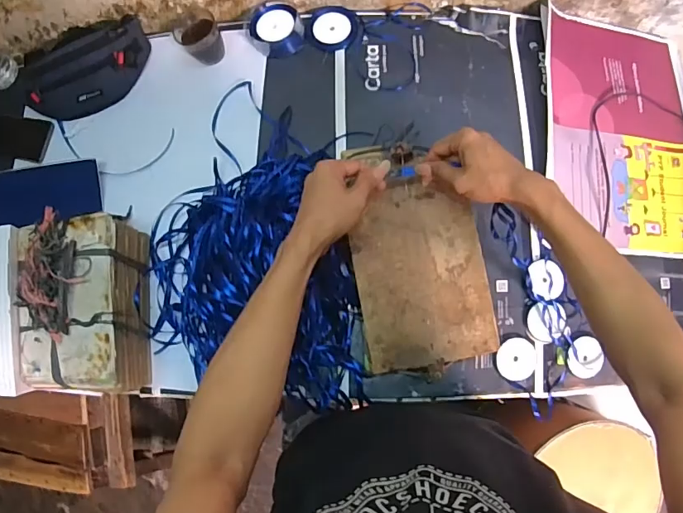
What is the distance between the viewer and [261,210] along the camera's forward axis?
66.3 centimetres

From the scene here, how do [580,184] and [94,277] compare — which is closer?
[94,277]

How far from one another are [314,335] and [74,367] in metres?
0.329

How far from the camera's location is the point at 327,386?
70.3 cm

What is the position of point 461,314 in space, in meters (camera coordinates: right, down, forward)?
(0.144, 0.069, 0.599)

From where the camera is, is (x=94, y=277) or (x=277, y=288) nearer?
(x=277, y=288)

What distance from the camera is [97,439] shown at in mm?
926

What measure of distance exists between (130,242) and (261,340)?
1.142 feet

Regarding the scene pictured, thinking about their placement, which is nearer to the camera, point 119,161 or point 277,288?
point 277,288

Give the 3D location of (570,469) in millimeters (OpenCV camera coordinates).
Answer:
(453, 415, 864)

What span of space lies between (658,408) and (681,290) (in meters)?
0.459

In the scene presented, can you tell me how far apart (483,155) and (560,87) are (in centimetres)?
38.0

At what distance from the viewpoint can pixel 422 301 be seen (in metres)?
0.602

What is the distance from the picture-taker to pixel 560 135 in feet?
2.405

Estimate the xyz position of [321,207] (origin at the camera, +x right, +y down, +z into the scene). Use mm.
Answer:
(-20, -50, 515)

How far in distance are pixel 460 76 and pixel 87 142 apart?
25.33 inches

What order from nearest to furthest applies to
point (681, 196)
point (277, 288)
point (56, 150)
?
point (277, 288)
point (681, 196)
point (56, 150)

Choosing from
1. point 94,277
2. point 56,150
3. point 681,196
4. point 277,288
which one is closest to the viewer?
point 277,288

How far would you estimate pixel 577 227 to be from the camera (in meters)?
0.431

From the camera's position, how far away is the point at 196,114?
0.775 m

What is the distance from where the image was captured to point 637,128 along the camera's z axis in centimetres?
73.1

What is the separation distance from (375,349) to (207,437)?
0.265 m

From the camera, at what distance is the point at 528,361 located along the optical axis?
692mm
